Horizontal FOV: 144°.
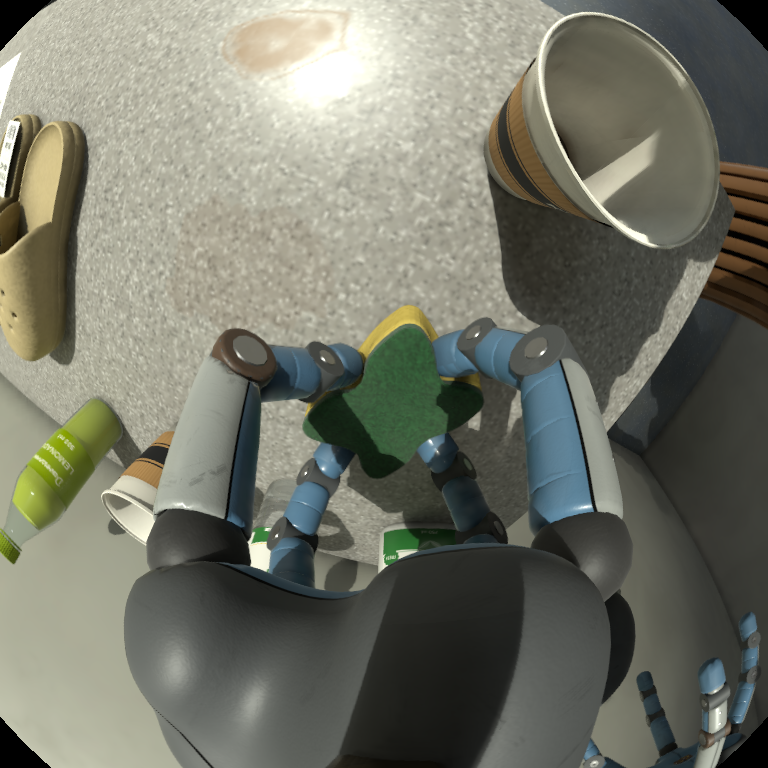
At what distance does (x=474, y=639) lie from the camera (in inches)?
0.83

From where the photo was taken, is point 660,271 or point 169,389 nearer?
point 660,271

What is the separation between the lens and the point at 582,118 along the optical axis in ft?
0.319

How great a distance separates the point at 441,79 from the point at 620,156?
113 mm

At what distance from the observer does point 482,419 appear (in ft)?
0.807

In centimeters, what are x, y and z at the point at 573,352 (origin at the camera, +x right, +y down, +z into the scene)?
(5.8, -1.0, 8.1)

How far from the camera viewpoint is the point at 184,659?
0.93 inches

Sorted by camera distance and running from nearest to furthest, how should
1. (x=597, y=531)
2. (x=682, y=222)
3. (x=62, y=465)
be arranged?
(x=597, y=531) → (x=682, y=222) → (x=62, y=465)

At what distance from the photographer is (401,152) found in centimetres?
14.6

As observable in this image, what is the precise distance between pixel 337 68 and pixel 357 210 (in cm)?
10.2

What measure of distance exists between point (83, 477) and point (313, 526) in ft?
0.914

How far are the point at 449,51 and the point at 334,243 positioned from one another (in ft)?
0.507

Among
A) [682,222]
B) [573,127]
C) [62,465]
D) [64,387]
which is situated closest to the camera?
[682,222]

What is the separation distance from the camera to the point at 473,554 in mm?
32

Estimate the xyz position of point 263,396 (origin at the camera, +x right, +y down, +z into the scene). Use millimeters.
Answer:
(-41, 4, 98)

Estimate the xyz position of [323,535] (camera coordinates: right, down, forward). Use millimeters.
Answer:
(-76, 191, 349)

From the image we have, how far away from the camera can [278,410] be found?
246 mm

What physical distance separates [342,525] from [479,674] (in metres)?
0.350

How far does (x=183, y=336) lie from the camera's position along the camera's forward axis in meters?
0.211

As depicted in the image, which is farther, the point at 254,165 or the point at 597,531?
the point at 254,165

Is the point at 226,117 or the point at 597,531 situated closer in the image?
the point at 597,531

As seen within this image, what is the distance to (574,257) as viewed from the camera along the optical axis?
173 mm
